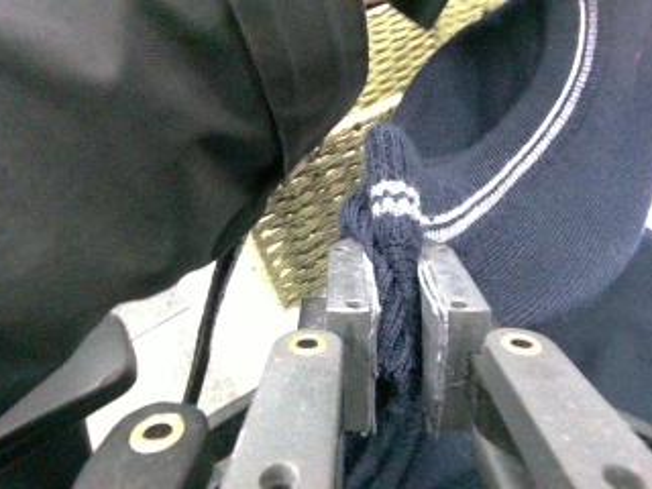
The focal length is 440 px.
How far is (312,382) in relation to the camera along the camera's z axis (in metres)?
0.062

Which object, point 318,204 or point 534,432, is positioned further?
point 318,204

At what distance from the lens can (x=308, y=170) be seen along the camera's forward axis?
0.282 meters

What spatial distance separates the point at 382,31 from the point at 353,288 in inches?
21.26

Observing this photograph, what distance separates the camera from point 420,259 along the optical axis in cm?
9.5

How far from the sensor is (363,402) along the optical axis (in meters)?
0.080

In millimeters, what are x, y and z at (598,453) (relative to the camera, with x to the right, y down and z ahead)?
(30, 23, 47)

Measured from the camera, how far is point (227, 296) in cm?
36.3

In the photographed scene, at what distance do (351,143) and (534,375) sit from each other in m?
0.243

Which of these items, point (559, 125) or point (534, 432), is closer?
point (534, 432)

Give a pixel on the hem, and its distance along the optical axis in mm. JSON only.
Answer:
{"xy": [386, 253], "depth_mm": 99}

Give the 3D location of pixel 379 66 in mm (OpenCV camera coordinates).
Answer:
(70, -231, 569)

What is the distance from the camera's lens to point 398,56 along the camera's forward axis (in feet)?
1.876

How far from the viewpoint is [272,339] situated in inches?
12.41

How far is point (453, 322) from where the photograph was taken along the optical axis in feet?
0.247

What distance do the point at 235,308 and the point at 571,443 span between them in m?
0.317

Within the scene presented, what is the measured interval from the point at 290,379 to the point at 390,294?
0.037 meters

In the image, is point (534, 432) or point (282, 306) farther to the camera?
point (282, 306)
